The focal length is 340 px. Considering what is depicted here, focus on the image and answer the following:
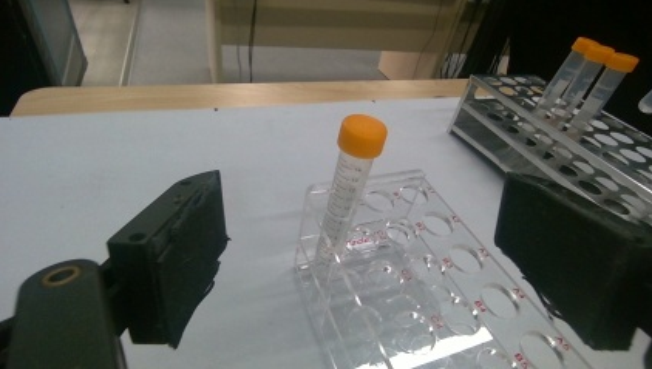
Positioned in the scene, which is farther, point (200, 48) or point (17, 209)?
point (200, 48)

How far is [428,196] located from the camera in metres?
0.198

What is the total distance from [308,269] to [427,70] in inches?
69.62

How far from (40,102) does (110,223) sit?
0.764 ft

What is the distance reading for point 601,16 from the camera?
41.01 inches

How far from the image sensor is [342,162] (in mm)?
154

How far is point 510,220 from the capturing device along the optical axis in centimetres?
9.9

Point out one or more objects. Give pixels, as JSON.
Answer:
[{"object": "clear plastic rack", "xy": [439, 292]}]

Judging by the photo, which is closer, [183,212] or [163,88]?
[183,212]

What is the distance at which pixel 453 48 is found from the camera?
67.43 inches

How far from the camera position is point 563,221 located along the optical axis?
81 millimetres

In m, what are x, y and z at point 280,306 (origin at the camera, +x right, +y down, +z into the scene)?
(-0.028, 0.075, 0.206)

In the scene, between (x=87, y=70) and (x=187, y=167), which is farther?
(x=87, y=70)

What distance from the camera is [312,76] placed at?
7.023ft

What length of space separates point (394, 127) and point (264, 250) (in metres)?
0.235

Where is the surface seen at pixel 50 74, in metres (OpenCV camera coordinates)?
(-0.937, -0.373, 1.129)

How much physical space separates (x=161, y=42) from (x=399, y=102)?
230.9 cm

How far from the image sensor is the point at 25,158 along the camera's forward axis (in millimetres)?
266
